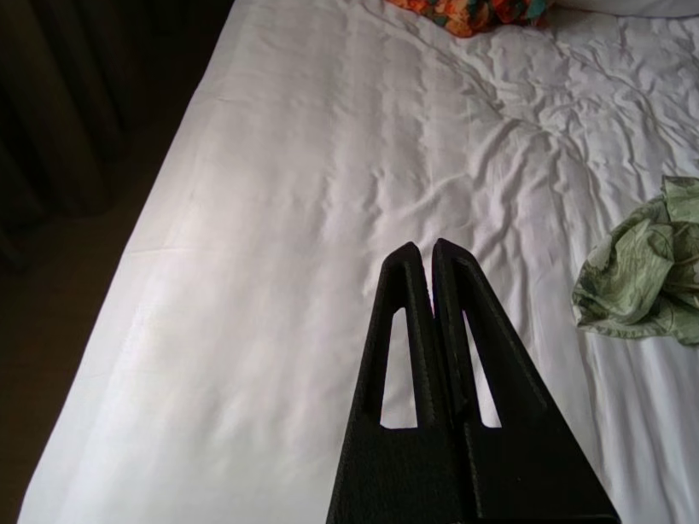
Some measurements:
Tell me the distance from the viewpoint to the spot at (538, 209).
About 725 mm.
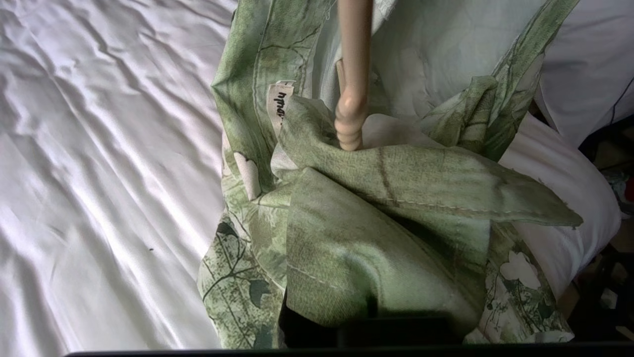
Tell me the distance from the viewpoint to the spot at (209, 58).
About 422 mm.
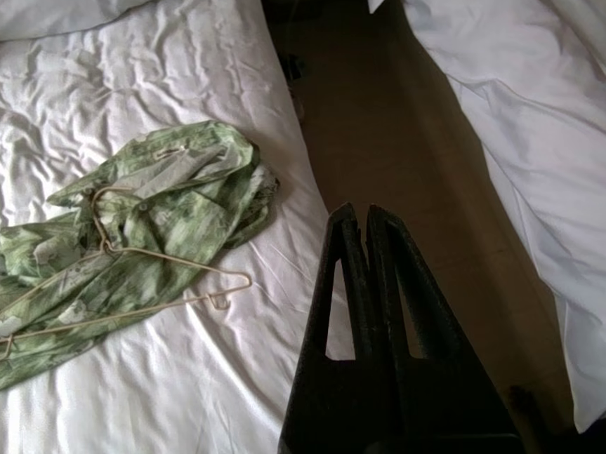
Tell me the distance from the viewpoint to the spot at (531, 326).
About 1337 mm.
